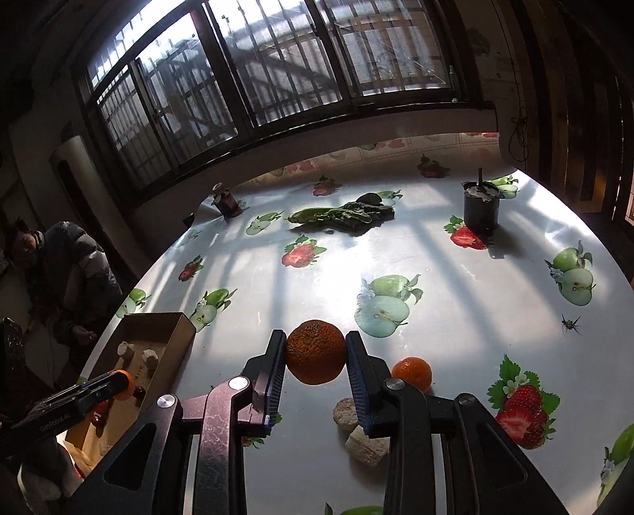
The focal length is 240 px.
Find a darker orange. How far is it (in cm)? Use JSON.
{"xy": [316, 351], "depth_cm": 10.5}
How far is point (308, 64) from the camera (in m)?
0.943
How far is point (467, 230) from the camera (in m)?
0.309
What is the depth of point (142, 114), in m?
1.163
